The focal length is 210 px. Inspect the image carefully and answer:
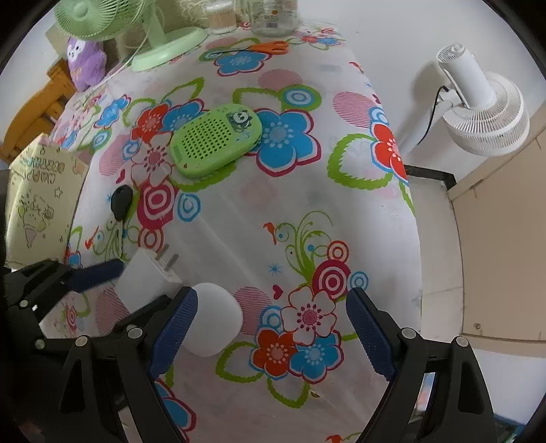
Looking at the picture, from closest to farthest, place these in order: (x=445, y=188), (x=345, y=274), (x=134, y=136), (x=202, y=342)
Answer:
(x=202, y=342) < (x=345, y=274) < (x=134, y=136) < (x=445, y=188)

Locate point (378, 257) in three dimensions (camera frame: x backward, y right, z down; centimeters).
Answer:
(-15.1, 8.5, 1.9)

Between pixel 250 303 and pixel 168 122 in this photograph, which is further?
pixel 168 122

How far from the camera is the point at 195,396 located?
0.422 feet

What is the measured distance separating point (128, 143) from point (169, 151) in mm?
78

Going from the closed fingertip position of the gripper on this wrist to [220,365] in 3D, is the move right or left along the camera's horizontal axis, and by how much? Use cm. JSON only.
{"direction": "left", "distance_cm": 4.0}

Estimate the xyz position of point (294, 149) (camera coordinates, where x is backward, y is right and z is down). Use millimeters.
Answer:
(-178, 21, -75)

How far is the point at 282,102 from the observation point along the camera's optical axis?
196mm

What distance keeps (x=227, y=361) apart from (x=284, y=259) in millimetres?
92

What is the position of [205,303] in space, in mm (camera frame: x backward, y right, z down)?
(-134, -45, 48)

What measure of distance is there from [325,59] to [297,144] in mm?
187

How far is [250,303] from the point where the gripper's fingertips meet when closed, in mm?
29

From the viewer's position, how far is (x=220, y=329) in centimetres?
13.0

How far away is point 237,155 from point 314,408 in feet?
0.740

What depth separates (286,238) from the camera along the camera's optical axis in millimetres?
159

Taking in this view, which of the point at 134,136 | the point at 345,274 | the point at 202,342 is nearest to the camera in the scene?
the point at 202,342

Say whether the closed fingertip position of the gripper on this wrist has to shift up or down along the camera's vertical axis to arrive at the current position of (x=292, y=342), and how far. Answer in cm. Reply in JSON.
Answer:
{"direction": "down", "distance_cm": 4.4}

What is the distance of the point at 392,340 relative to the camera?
6.4 cm

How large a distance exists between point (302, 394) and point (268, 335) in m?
0.058

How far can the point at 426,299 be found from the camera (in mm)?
803

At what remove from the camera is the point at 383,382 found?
12.3 cm

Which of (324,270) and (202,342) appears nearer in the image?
(202,342)

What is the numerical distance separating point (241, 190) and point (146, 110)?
7.89 inches

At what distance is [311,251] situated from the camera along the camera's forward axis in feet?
0.509

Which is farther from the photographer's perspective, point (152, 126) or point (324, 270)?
point (152, 126)

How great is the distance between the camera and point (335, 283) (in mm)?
148

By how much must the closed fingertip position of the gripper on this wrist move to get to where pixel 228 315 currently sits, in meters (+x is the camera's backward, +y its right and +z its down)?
(-0.003, -0.030, 0.019)
